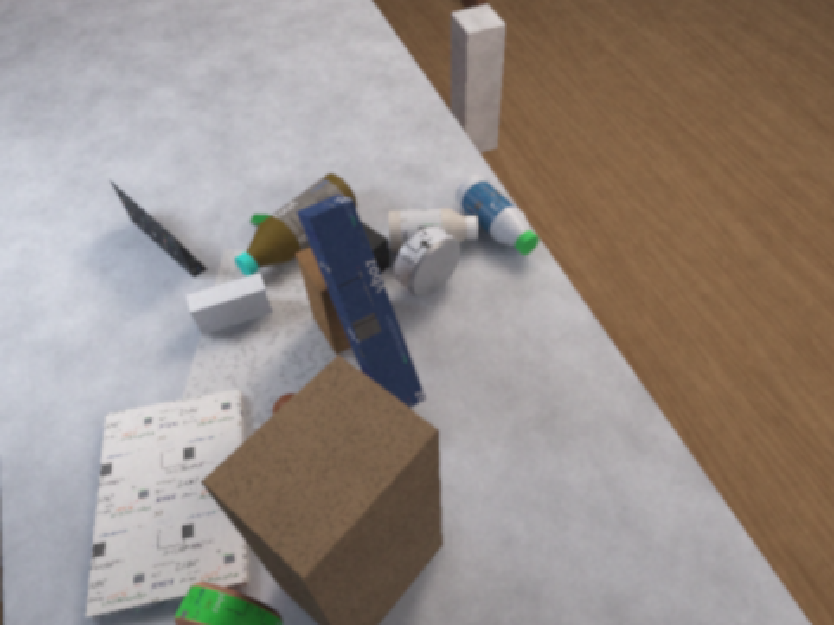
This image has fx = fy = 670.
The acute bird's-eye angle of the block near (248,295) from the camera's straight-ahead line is 72°.
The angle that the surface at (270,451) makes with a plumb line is 90°.
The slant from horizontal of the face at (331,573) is 90°.
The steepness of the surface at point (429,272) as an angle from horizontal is 90°.
